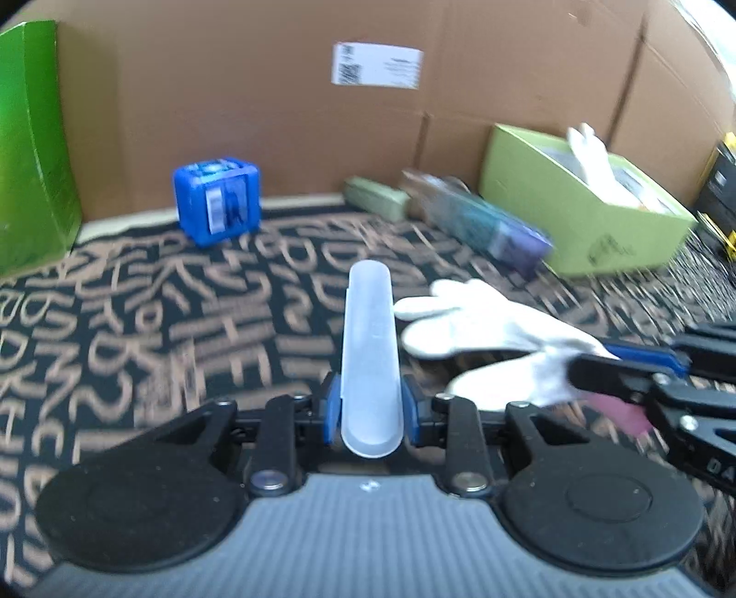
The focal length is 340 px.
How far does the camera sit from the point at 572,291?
272mm

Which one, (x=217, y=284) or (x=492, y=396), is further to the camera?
(x=217, y=284)

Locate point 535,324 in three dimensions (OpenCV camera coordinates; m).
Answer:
(0.081, 0.012, 0.152)

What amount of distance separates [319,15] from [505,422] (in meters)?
0.306

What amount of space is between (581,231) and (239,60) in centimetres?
32.2

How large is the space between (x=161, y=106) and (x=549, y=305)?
368 mm

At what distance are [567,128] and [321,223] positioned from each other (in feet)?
1.186

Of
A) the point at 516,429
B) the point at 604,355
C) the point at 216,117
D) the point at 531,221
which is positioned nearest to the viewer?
the point at 516,429

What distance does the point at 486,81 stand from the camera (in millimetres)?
294

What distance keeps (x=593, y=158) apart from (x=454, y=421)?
1.259ft

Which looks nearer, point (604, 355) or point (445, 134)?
point (604, 355)

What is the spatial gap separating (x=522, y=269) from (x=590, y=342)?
0.491ft

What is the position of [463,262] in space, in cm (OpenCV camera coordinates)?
(7.8, -3.1, 27.7)

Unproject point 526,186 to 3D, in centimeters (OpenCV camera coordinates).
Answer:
(15.7, -11.3, 30.5)

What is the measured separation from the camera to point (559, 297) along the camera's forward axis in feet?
0.859

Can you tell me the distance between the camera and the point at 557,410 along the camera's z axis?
0.587 feet

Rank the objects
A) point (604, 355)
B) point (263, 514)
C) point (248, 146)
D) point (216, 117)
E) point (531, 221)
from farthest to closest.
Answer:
point (531, 221)
point (248, 146)
point (216, 117)
point (604, 355)
point (263, 514)

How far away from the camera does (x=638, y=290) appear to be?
29.8cm

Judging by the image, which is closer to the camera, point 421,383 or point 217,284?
point 421,383

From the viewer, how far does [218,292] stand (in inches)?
8.34

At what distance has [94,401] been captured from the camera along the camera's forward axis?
0.137m

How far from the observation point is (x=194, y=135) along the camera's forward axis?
0.249 metres

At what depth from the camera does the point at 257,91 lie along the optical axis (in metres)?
0.242
